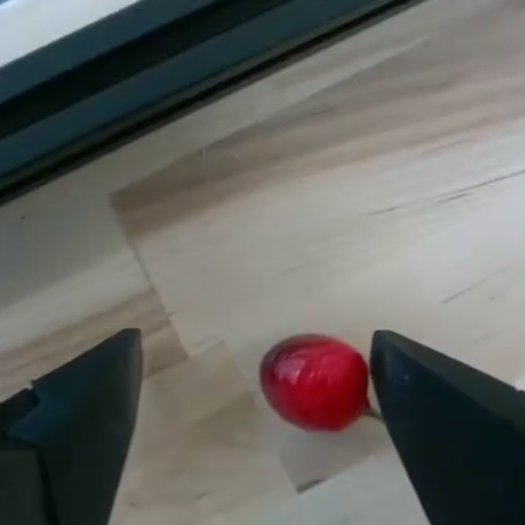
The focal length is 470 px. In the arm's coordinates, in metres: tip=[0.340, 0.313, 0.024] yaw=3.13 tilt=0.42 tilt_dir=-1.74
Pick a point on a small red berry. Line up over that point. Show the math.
Small red berry: pixel (314, 382)
Going straight down, the gripper lands at: (257, 347)
Error right in the image ≈ 0.010 m
Error up in the image ≈ -0.006 m
Image right, in the arm's axes = (cos(yaw), sin(yaw)) = (cos(3.13), sin(3.13)) = (-1.000, 0.012)
Image up, in the arm's axes = (-sin(yaw), cos(yaw)) = (-0.012, -1.000)
Move = error right * image right + error up * image up = 0.010 * (-1.000, 0.012) + (-0.006) * (-0.012, -1.000) = (-0.010, 0.006) m
Target = tip + move = (0.340, 0.313) + (-0.010, 0.006) = (0.330, 0.319) m
Length of the move = sqrt((-0.010)^2 + 0.006^2) = 0.012 m
Lined up to begin with (within 0.02 m)? 0.012 < 0.02, so yes
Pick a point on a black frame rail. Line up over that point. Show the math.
Black frame rail: pixel (38, 133)
Going straight down, the gripper lands at: (257, 347)
Error right in the image ≈ -0.048 m
Error up in the image ≈ 0.045 m
Image right, in the arm's axes = (cos(yaw), sin(yaw)) = (cos(3.13), sin(3.13)) = (-1.000, 0.012)
Image up, in the arm's axes = (-sin(yaw), cos(yaw)) = (-0.012, -1.000)
Move = error right * image right + error up * image up = -0.048 * (-1.000, 0.012) + 0.045 * (-0.012, -1.000) = (0.047, -0.046) m
Target = tip + move = (0.340, 0.313) + (0.047, -0.046) = (0.387, 0.267) m
Length of the move = sqrt(0.047^2 + (-0.046)^2) = 0.066 m
Lined up to begin with (within 0.02 m)? 0.066 >= 0.02, so no
